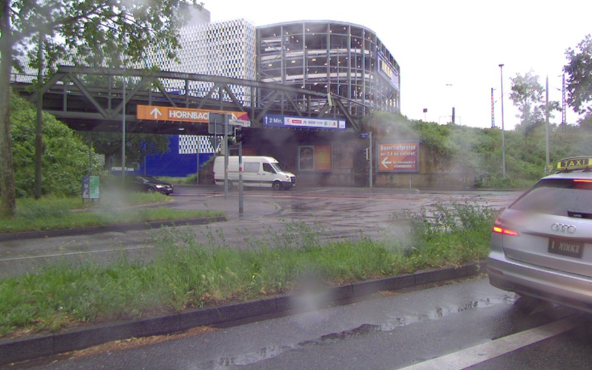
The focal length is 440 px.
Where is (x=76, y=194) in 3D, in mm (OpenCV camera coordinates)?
(-10465, 427, 20323)

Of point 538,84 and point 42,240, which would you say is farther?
point 538,84

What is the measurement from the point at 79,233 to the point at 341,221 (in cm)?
682

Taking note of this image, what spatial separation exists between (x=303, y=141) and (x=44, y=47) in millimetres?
32332

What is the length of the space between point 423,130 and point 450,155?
3411 mm

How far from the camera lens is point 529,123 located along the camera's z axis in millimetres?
47781

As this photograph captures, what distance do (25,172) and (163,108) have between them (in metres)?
13.1

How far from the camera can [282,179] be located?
33174 mm

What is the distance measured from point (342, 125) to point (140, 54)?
97.6 feet

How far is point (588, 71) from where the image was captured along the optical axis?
57454 mm

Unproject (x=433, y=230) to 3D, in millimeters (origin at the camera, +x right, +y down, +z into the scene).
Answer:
(2334, 731, 7581)

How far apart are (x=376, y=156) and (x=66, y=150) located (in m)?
27.1

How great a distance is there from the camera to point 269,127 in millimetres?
40192

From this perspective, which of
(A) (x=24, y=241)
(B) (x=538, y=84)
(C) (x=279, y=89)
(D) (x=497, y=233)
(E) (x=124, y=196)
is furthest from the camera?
(B) (x=538, y=84)

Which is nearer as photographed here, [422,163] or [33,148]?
[33,148]

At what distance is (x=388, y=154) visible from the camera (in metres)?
41.2

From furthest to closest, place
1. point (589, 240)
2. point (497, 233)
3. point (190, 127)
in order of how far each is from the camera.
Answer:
point (190, 127) > point (497, 233) > point (589, 240)

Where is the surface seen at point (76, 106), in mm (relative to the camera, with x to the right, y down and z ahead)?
(-16018, -5519, 30795)

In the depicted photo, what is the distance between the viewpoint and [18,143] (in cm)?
2152

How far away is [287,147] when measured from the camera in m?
45.3

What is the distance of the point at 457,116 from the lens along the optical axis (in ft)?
161

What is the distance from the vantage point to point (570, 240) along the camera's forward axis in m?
3.90

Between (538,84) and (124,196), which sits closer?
(124,196)
